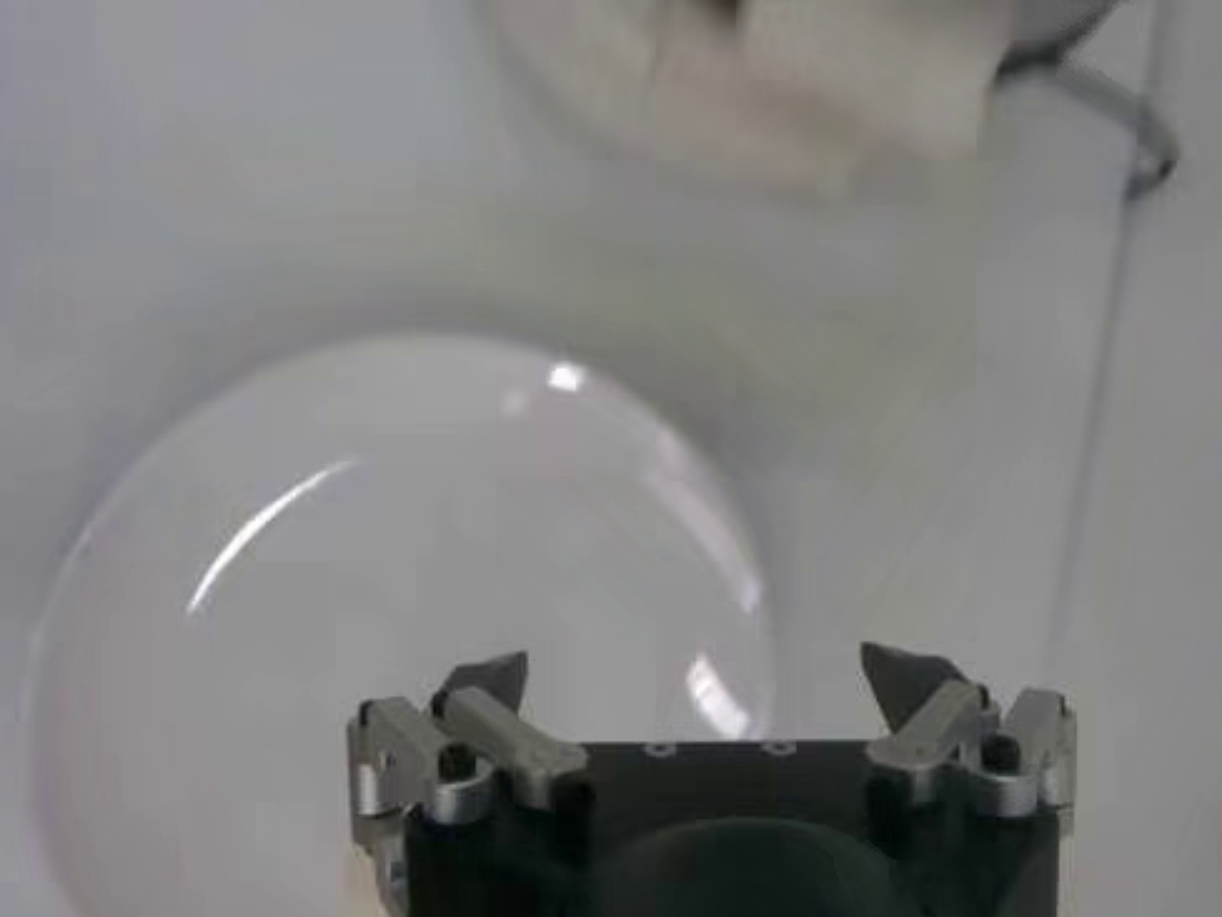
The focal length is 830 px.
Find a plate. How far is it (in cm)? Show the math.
Position in the image: (231, 652)
Endpoints: (30, 782), (703, 458)
Span in pixels = sqrt((703 - 30)^2 + (782 - 458)^2) = 747 px
Real span: about 30.0 cm
Depth = focal length * real span / span in pixels = 830 * 30.0 / 747 = 33.3 cm
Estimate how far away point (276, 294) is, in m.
0.356
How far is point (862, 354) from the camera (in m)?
0.454
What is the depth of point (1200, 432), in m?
0.540
